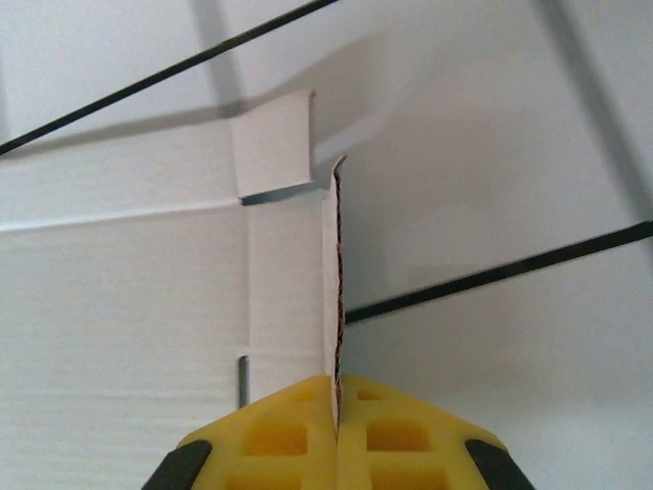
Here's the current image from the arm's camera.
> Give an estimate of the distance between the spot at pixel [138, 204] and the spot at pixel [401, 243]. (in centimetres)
Approximately 9.0cm.
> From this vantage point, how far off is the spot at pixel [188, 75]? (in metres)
Approximately 0.141m.
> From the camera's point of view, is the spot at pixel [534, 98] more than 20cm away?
No.
